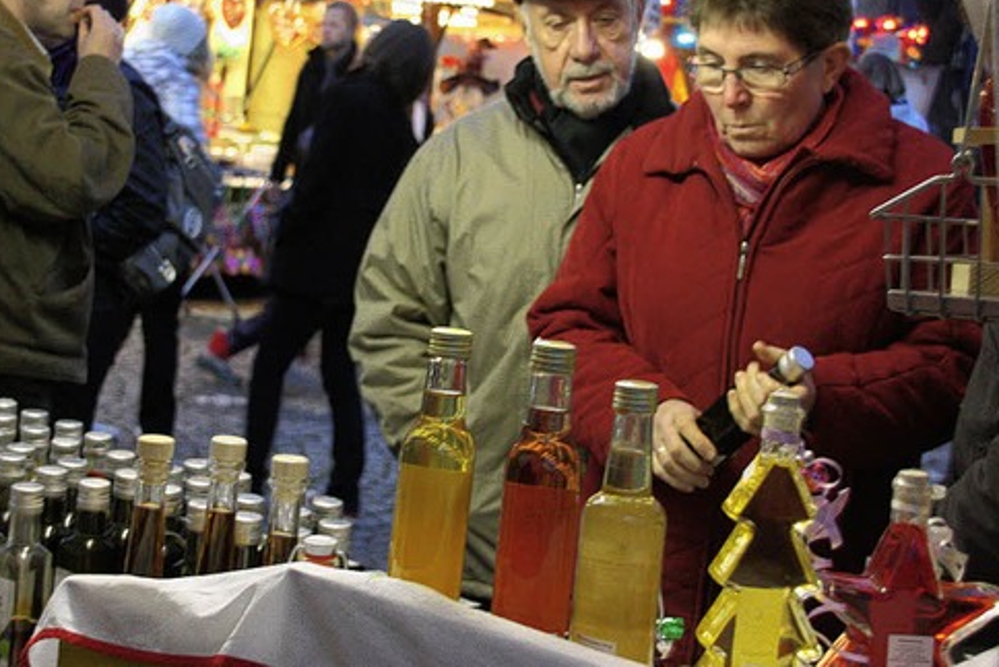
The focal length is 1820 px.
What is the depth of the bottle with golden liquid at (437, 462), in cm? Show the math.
Edge pixels: (449, 327), (424, 586)
Physical span: about 29.1 cm
Apparent span = sqrt((449 - 424)^2 + (586 - 327)^2) = 260 px
Distance from the camera = focal length * physical span / apparent span = 1820 * 29.1 / 260 = 203.7 cm
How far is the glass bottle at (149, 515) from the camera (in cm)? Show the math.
Edge pixels: (157, 434), (143, 577)
Physical span: about 19.5 cm
Apparent span = sqrt((157 - 143)^2 + (577 - 434)^2) = 144 px
Distance from the camera = focal length * physical span / apparent span = 1820 * 19.5 / 144 = 246.5 cm
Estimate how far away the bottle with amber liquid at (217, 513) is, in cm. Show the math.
Edge pixels: (229, 434), (213, 573)
Physical span: about 18.6 cm
Apparent span = sqrt((229 - 213)^2 + (573 - 434)^2) = 140 px
Distance from the camera = focal length * physical span / apparent span = 1820 * 18.6 / 140 = 241.8 cm
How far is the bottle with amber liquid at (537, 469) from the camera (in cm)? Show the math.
Edge pixels: (559, 340), (530, 628)
Physical span: about 32.3 cm
Apparent span = sqrt((559 - 530)^2 + (628 - 340)^2) = 289 px
Distance from the camera = focal length * physical span / apparent span = 1820 * 32.3 / 289 = 203.4 cm
